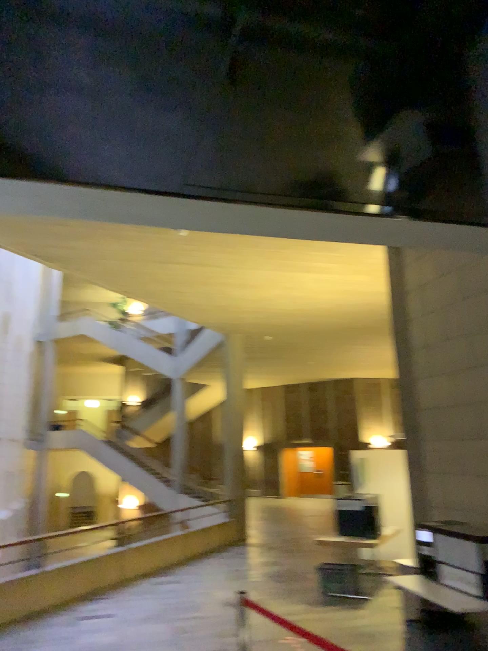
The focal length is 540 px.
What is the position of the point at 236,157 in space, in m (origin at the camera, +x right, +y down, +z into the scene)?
(-0.02, -0.59, 1.97)

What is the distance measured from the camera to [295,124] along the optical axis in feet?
5.67

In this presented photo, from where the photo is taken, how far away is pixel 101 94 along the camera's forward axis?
1.55 metres

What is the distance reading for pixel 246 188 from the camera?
2213mm

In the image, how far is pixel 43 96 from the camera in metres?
1.56

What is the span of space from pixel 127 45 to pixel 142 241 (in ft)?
4.10

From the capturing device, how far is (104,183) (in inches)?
82.0

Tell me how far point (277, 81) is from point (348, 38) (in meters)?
0.24

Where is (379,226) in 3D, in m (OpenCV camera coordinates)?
(0.63, -0.43, 2.52)

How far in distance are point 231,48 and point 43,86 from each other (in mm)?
539

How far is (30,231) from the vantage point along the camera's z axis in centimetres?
247

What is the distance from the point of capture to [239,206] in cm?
233

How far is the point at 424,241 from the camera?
2.55 meters

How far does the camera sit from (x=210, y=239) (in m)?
2.59

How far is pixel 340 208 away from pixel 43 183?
1235 mm

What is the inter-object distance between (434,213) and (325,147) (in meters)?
0.85

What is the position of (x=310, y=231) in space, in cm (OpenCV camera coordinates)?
(31, -41, 252)
